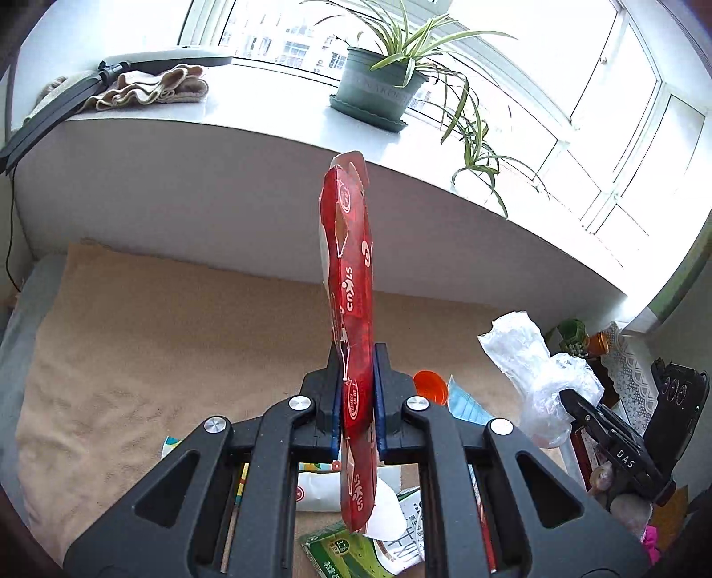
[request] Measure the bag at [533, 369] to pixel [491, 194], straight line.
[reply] 23.3 cm.
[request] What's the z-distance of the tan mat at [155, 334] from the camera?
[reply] 20.3 cm.
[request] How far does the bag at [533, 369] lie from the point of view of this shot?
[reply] 19.4 cm.
